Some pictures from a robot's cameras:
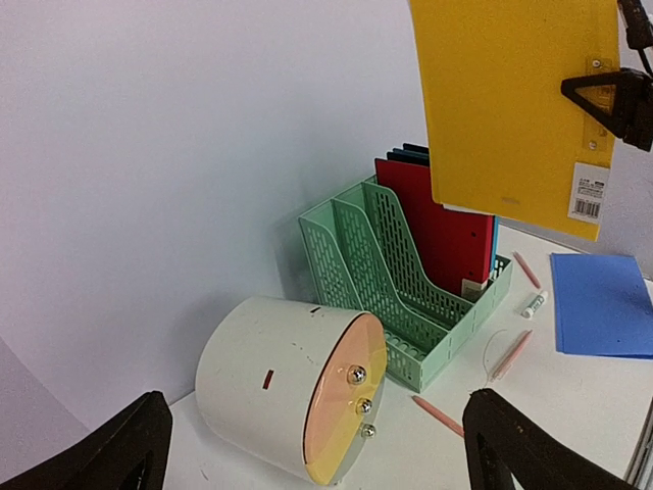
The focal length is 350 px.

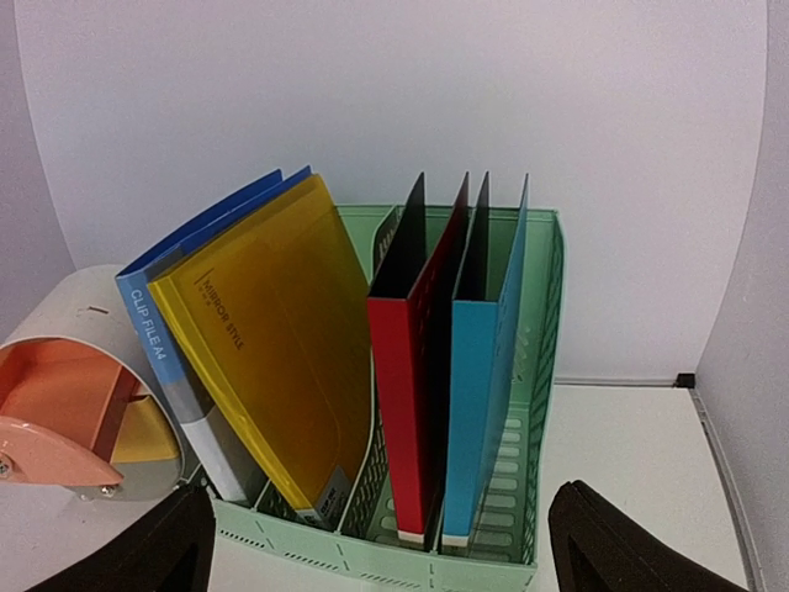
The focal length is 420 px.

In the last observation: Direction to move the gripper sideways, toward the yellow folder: left.
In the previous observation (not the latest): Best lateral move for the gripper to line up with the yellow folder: right.
